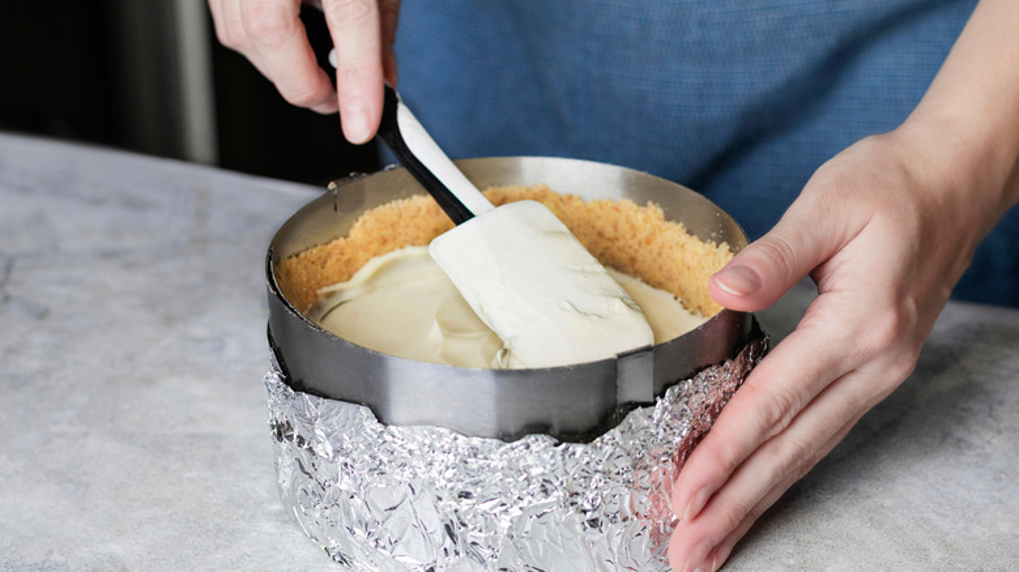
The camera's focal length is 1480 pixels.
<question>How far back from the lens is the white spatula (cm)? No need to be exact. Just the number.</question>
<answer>60</answer>
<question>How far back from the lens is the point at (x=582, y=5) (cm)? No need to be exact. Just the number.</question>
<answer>80</answer>
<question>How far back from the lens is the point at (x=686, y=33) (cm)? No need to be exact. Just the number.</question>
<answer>78</answer>
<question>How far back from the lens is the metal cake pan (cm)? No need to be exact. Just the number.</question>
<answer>53</answer>
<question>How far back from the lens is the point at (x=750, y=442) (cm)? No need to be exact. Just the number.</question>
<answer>56</answer>
